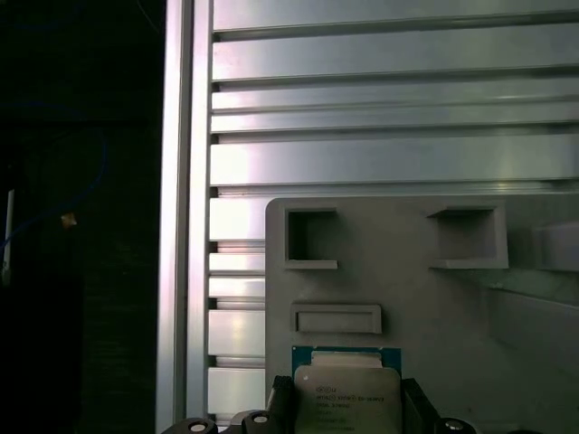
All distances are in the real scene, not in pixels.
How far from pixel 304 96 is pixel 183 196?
0.369ft

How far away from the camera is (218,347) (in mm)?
247

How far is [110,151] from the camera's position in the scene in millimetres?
1226

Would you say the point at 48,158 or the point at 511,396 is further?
the point at 48,158

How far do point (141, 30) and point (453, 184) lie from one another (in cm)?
135.3

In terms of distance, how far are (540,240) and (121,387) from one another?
130.9cm

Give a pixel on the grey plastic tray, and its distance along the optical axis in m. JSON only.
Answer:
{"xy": [407, 289], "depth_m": 0.240}

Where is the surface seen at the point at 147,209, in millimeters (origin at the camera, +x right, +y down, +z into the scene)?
(-481, -44, 1205)

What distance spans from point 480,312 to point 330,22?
22.9cm

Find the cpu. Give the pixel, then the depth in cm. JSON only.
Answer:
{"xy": [346, 400], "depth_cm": 14.4}

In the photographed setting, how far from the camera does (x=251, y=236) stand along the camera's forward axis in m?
0.254

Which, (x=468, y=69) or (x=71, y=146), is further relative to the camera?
(x=71, y=146)

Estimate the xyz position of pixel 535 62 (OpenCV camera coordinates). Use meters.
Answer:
(0.171, -0.112, 0.248)

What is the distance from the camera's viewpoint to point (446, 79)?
25.1cm

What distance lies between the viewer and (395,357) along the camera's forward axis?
0.160 meters

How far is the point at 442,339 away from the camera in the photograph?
0.778ft

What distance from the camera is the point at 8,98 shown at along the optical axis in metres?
1.264

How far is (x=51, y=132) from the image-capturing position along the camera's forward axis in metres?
1.242
